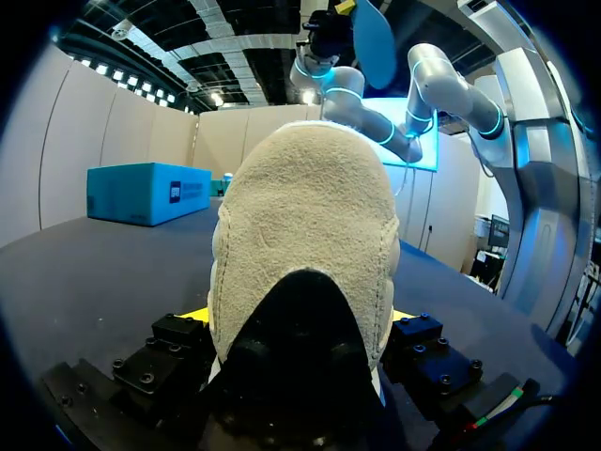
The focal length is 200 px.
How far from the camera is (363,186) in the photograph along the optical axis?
81mm

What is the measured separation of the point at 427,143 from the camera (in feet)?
4.081

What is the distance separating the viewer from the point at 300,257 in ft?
0.245

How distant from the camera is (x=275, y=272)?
0.074m

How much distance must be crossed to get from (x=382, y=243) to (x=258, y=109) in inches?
104.55

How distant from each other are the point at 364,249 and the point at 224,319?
2.51 inches

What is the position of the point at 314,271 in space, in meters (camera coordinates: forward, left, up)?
(0.070, -0.005, -0.015)

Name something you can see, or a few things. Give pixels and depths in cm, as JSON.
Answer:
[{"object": "shoe", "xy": [306, 244], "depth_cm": 7.6}]

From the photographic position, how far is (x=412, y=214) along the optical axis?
2.092 meters

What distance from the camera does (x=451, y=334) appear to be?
12.8 centimetres

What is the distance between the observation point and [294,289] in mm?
66

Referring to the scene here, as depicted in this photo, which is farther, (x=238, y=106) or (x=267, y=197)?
(x=238, y=106)

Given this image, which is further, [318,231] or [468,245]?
[468,245]

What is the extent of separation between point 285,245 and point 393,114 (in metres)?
1.828

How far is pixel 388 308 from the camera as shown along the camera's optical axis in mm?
76

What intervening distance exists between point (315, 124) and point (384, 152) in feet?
5.536

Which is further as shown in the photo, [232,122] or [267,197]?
[232,122]

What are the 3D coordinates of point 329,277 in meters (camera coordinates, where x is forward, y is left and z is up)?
(0.069, -0.011, -0.017)
